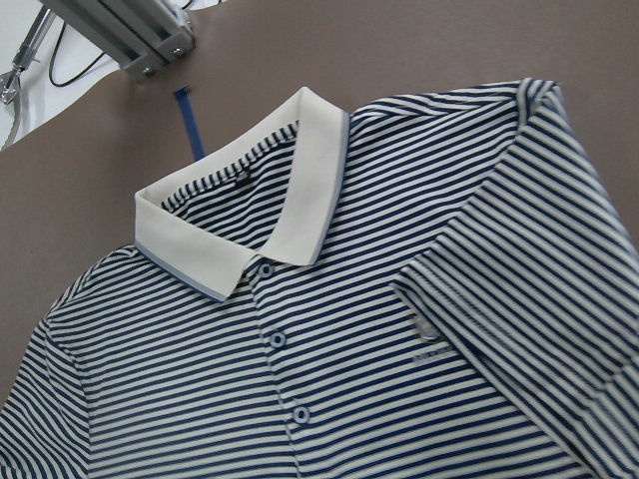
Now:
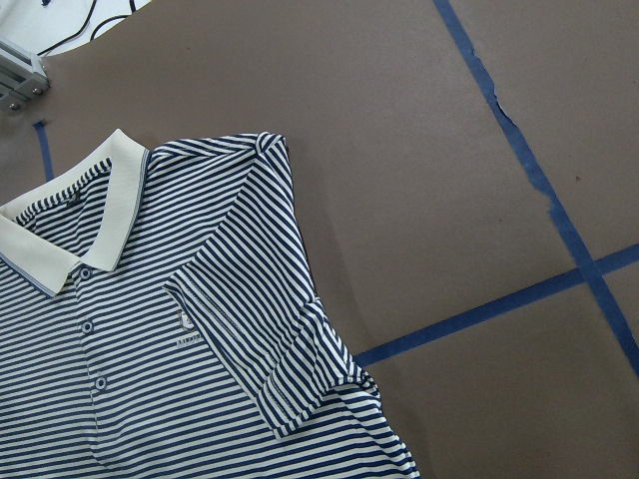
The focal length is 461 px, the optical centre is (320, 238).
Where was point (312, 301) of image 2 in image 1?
out of view
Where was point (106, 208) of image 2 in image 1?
[291, 185]
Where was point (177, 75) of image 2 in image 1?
[372, 22]
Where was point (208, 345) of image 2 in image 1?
[466, 361]
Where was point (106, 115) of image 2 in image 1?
[275, 75]
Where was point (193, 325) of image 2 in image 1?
[438, 335]
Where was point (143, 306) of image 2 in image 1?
[356, 311]
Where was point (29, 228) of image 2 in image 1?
[179, 215]
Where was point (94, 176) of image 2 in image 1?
[271, 147]
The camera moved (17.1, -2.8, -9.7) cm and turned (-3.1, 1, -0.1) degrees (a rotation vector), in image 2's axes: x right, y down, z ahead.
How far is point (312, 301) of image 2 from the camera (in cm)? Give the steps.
In image 1: out of view, so can't triangulate
Depth ≈ 33.6 cm
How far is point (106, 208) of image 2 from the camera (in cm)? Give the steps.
In image 1: (291, 185)
Lens distortion: small
Corrected for the turn = (291, 185) rotated by (3.1, -1, 0.1) degrees = (283, 159)
Disparity in x = 283 − 106 = 177 px
Pixels from centre = 283 − 320 = -37 px
Depth = (focal length × move right − pixels from centre × move ahead) / disparity = (461 × 17.1 − (-37) × (-9.7)) / 177 = (7883.1 − 358.9) / 177 = 7524.2 / 177 = 42.5 cm
